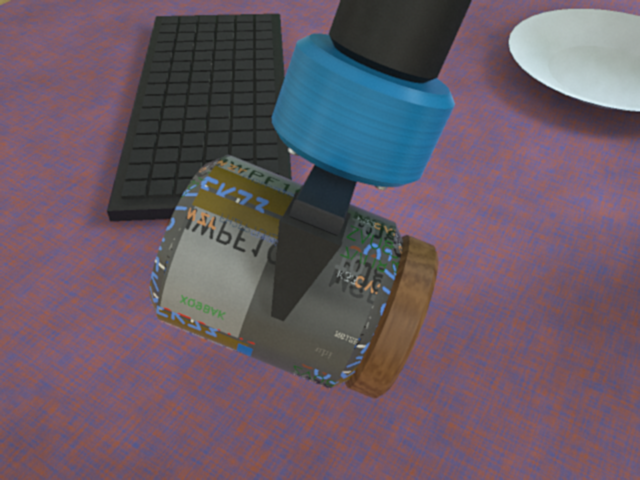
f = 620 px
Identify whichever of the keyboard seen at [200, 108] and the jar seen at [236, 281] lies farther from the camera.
the keyboard
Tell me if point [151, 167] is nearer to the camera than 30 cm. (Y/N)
N
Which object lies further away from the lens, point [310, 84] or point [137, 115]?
point [137, 115]
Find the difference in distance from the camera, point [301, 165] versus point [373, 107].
29.7 cm
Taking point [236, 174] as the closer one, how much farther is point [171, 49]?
35.1 cm
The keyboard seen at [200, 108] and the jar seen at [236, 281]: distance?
32.7 cm
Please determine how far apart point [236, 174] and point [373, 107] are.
6.5 cm
